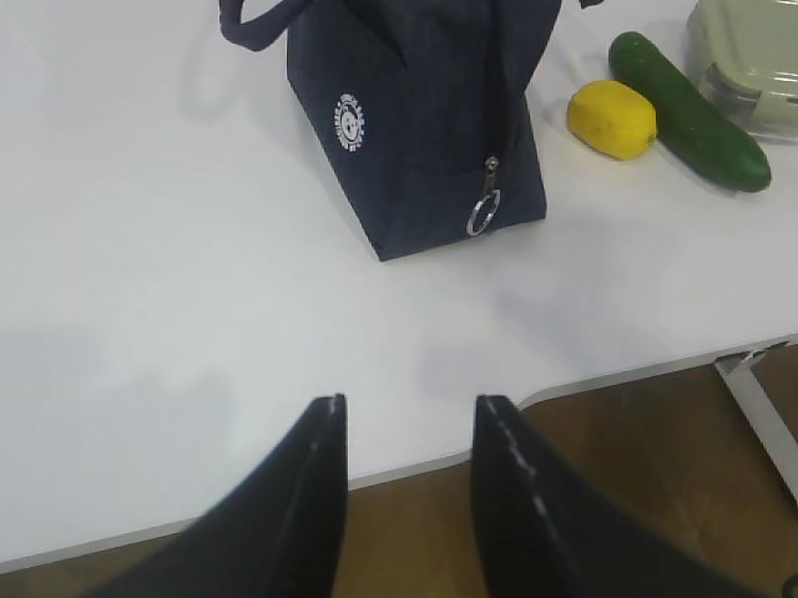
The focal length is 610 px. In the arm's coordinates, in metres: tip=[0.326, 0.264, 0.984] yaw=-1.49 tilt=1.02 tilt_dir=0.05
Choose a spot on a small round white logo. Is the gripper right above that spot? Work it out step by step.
Small round white logo: pixel (350, 122)
Where the gripper would land: below the image
Error right in the image: about -0.026 m
Error up in the image: about 0.246 m
Image right, in the arm's axes = (cos(yaw), sin(yaw)) = (cos(-1.49), sin(-1.49)) = (0.081, -0.997)
Image up, in the arm's axes = (-sin(yaw), cos(yaw)) = (0.997, 0.081)
Move = error right * image right + error up * image up = -0.026 * (0.081, -0.997) + 0.246 * (0.997, 0.081) = (0.243, 0.046) m
Target = tip + move = (0.326, 0.264) + (0.243, 0.046) = (0.569, 0.310) m
Distance to move = sqrt(0.243^2 + 0.046^2) = 0.247 m
Lined up (within 0.02 m)? 0.247 >= 0.02, so no
